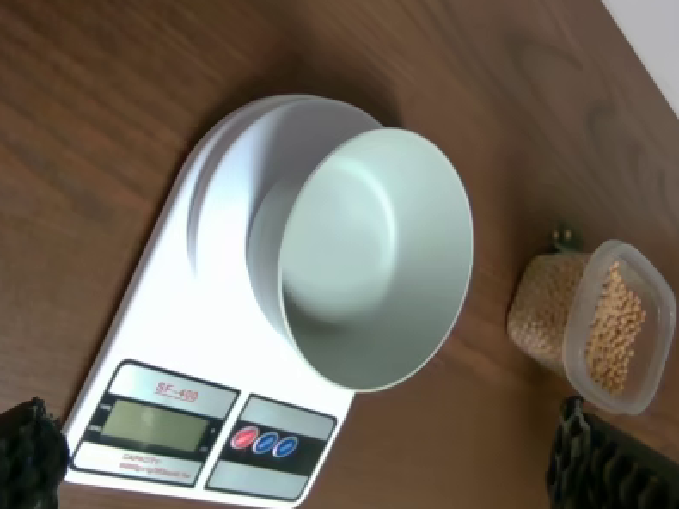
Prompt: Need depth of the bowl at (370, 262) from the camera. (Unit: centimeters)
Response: 30.8

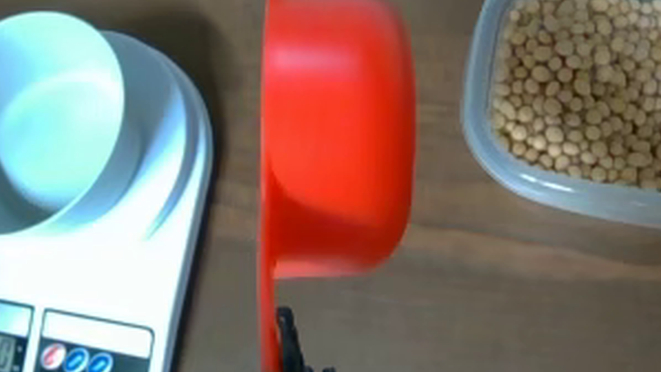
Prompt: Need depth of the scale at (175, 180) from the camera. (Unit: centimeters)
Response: 36.7

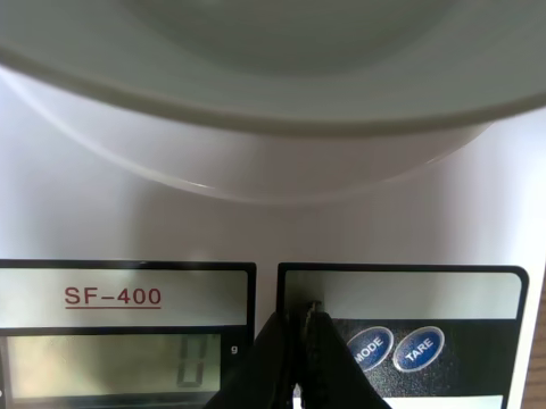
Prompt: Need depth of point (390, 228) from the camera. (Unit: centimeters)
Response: 9.2

